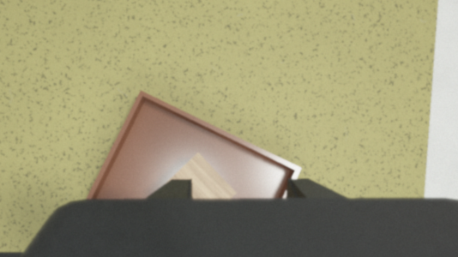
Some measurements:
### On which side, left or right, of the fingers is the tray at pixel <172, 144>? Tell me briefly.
Left, judging by the image.

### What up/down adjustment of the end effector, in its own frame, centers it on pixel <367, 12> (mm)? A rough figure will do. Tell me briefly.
About 49 mm up.

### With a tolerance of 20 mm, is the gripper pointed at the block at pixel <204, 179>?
no

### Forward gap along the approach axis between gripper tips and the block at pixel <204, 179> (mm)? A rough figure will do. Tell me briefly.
Roughly 96 mm.

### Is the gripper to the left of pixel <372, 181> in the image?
yes

